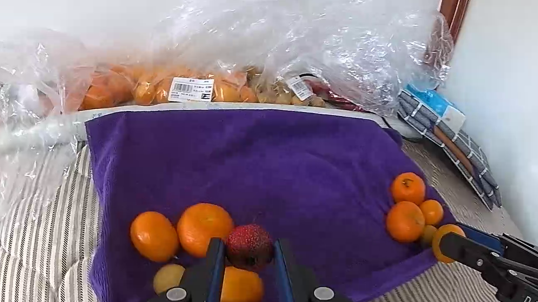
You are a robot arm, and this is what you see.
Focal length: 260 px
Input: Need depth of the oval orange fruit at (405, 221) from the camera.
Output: 20.4 centimeters.
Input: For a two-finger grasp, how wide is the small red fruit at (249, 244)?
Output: 2.1 centimeters.
